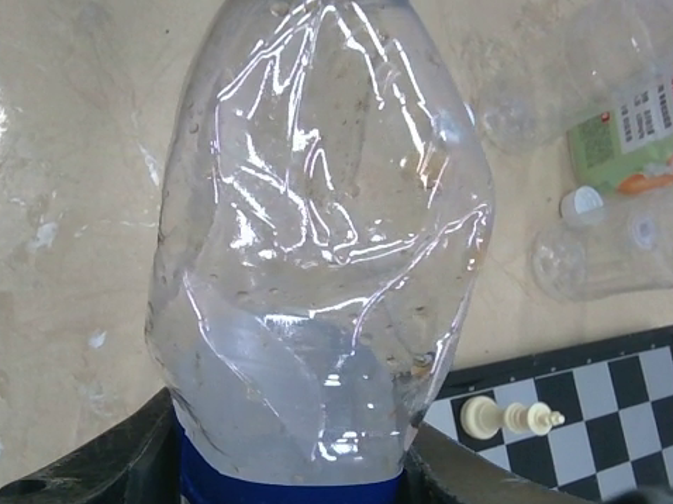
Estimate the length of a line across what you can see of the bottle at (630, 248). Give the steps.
Real size ≈ 6.1 cm
Endpoints: (624, 196), (636, 291)
Apparent size = √((636 - 624)² + (291 - 196)²) = 96 px
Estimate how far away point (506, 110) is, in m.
0.394
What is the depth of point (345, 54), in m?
0.071
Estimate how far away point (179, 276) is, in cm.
7.2
